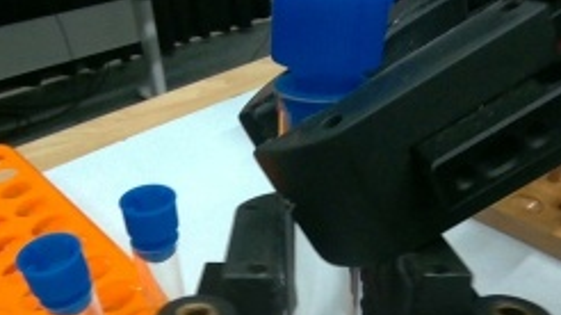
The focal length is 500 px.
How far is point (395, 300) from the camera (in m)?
0.074
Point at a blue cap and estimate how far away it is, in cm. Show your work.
Location: (51, 263)
Edge pixels: (38, 237), (81, 310)
Size in the image = sqrt((81 - 38)^2 + (310 - 237)^2) = 85 px
Real size ≈ 2.2 cm
Depth = focal length * real size / size in the image = 500 * 2.2 / 85 = 12.9 cm
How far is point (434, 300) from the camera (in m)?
0.069
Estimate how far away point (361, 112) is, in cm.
6.1
